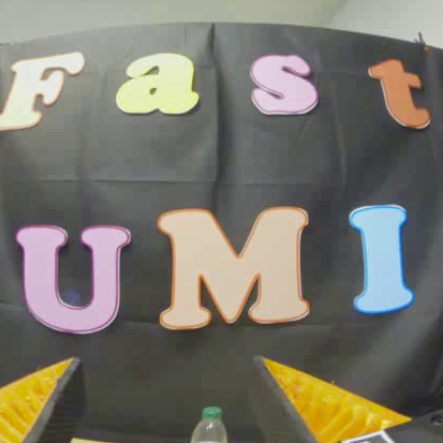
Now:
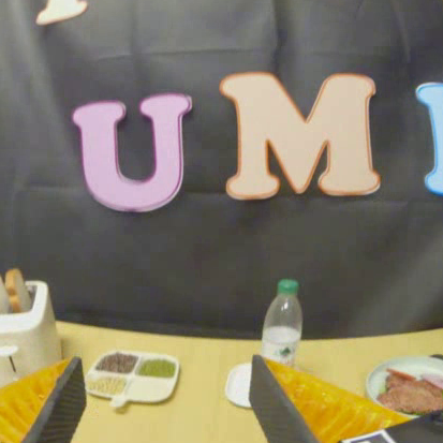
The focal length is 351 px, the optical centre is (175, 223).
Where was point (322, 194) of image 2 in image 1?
[252, 323]
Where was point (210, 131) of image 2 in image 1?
[147, 264]
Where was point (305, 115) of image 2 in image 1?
[237, 250]
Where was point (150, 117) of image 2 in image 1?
[90, 247]
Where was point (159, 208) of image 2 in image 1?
[95, 332]
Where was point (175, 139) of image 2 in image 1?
[113, 271]
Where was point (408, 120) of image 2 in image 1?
[339, 247]
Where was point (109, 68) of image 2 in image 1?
[56, 190]
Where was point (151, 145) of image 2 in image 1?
[90, 274]
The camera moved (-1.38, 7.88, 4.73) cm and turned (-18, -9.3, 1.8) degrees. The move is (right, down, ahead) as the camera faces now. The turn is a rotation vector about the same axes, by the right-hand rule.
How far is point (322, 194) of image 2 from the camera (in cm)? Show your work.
Match in image 1: (252, 323)
Lens distortion: too large to triangulate
Depth ≈ 68.3 cm
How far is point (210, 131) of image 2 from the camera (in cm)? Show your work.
Match in image 1: (147, 264)
Lens distortion: too large to triangulate
Depth ≈ 73.4 cm
